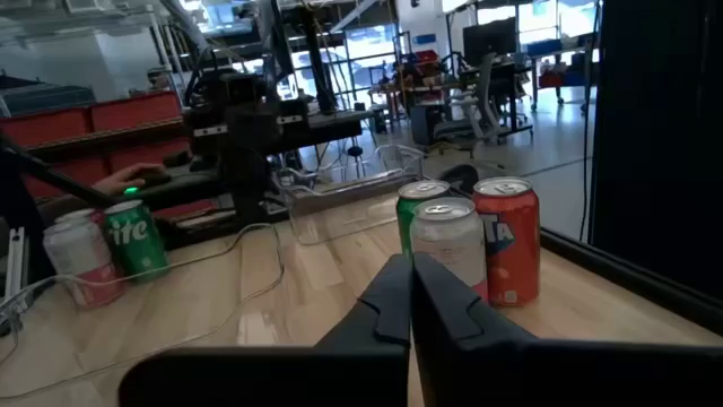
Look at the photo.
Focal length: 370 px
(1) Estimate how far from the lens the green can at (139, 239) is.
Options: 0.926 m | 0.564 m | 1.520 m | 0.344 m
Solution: 0.564 m
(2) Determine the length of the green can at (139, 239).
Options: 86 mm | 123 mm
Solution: 123 mm
